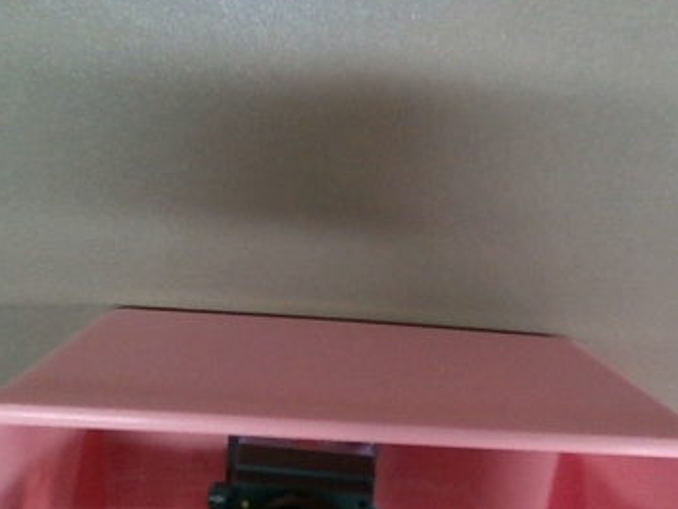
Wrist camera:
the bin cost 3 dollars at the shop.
Q: Tell me the distance from the viewpoint to the pink bin at (325,423). Use cm. Tell me briefly.
A: Around 12.5cm.
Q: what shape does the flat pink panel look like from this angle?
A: it looks like a wide trapezoid.
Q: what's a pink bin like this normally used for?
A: holding or storing things
Q: the spot at (271,383) further than 9.3cm from cam
True or false?
A: True.
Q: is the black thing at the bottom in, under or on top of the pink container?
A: the black thing is in the pink container.
Q: For this image, determine the depth of the spot at (600,129). Use cm. Tell me briefly.
A: 18.3cm, roughly.
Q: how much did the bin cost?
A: it cost 3 dollars.
